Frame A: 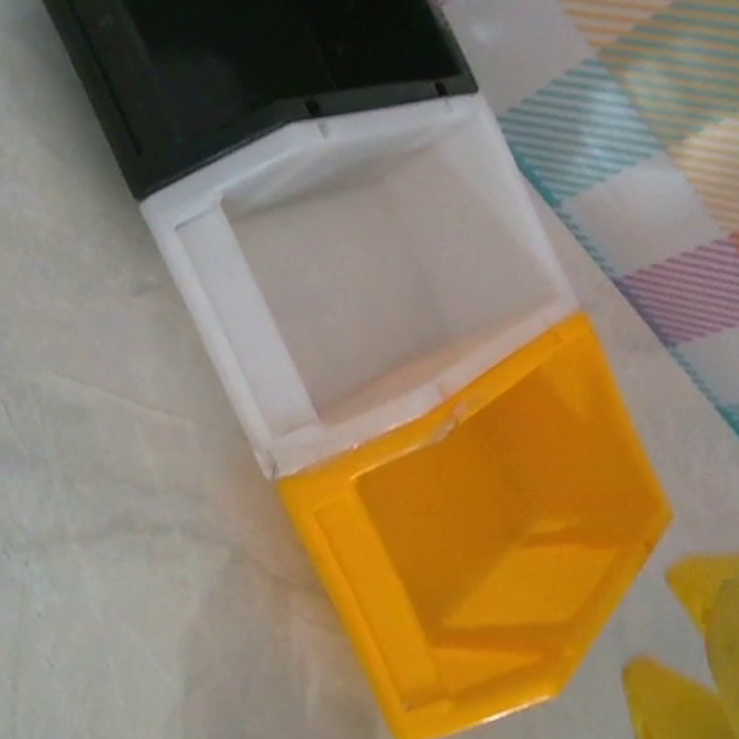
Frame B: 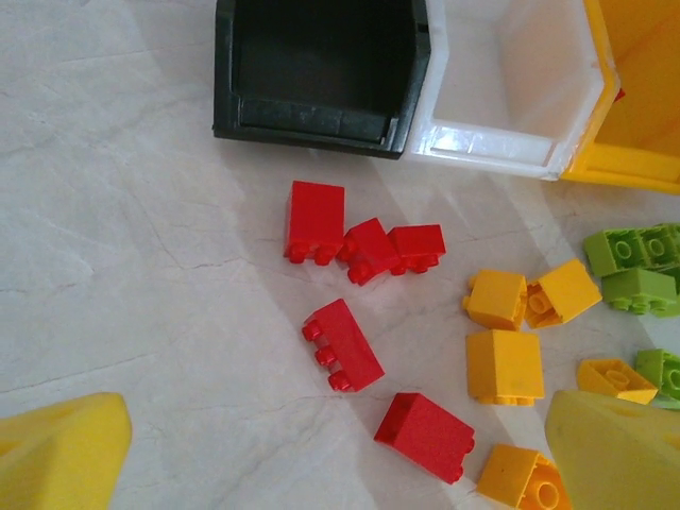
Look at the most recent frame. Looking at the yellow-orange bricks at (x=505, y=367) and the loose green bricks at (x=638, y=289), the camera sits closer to the yellow-orange bricks.
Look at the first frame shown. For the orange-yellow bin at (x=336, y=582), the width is 12.4 cm.
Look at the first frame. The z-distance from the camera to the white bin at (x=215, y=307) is 27.9 cm.
